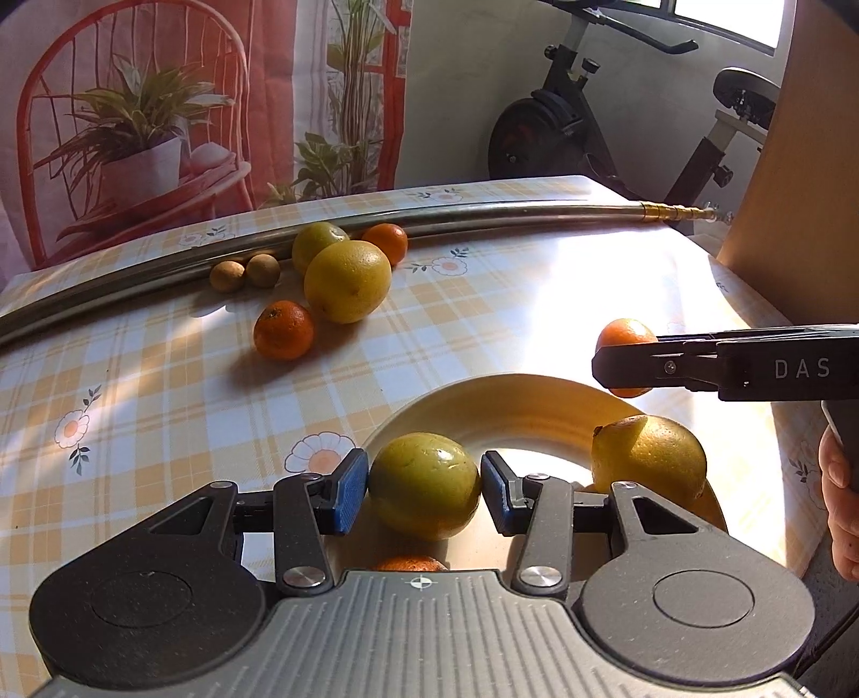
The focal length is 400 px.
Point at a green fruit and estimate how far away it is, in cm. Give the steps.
Position in the image: (424, 481)
Opposite edges: (371, 469), (478, 501)
Size in pixels = sqrt((478 - 371)^2 + (501 - 469)^2) = 112 px
Real size ≈ 4.0 cm
Depth = focal length * real size / size in pixels = 400 * 4.0 / 112 = 14.3 cm
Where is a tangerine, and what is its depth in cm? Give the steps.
Position in the image: (284, 326)
Opposite edges: (280, 360), (287, 300)
Size in pixels = sqrt((287 - 280)^2 + (360 - 300)^2) = 60 px
Real size ≈ 3.7 cm
Depth = focal length * real size / size in pixels = 400 * 3.7 / 60 = 24.7 cm
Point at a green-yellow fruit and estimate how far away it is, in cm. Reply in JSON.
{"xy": [651, 451], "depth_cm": 15.5}
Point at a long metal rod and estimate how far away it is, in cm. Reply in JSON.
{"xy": [123, 284], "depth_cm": 26.1}
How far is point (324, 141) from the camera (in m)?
0.761
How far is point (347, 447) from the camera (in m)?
0.207
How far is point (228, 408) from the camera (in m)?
0.215
